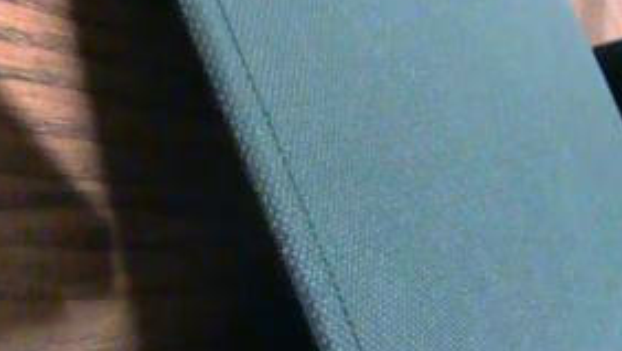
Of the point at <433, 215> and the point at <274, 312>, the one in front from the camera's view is the point at <433, 215>.
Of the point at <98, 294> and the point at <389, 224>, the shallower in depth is the point at <389, 224>.
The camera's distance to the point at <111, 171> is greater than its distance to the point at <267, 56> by 1.1 inches.
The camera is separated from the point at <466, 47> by 5.6 inches.
